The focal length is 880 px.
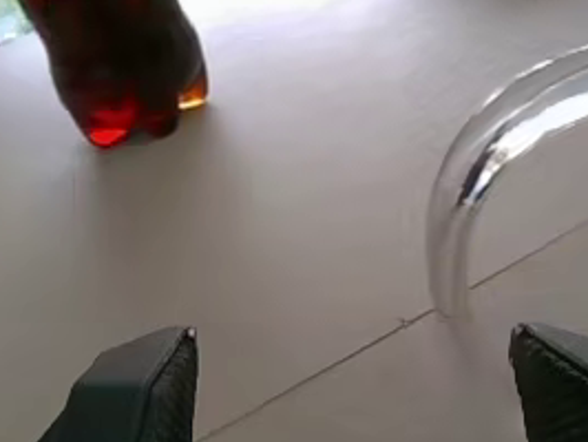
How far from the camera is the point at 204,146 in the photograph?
1.010 feet

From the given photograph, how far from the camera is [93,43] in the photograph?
310mm

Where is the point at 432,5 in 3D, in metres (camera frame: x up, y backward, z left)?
(0.086, -0.364, -0.057)

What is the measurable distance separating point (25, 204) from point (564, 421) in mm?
254

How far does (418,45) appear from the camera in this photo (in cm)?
33.1

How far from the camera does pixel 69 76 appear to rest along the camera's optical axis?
315mm

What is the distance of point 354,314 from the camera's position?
19.8 centimetres

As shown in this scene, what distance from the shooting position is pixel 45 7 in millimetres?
303

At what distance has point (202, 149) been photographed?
30.8cm

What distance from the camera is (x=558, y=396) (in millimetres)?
87

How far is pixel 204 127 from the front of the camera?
323mm

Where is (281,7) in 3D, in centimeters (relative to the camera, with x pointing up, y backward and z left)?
(9.8, -41.6, 0.4)

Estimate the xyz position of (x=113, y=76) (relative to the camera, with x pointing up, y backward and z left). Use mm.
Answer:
(51, -318, 63)
